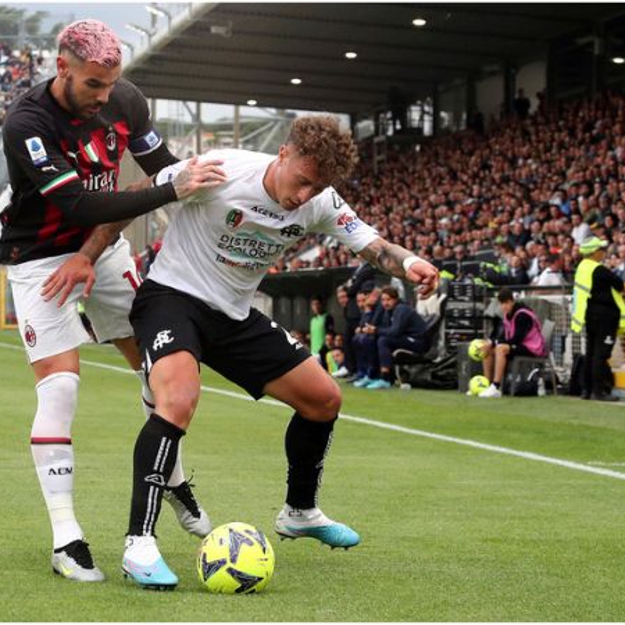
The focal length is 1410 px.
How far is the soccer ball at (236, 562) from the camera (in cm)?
521.9
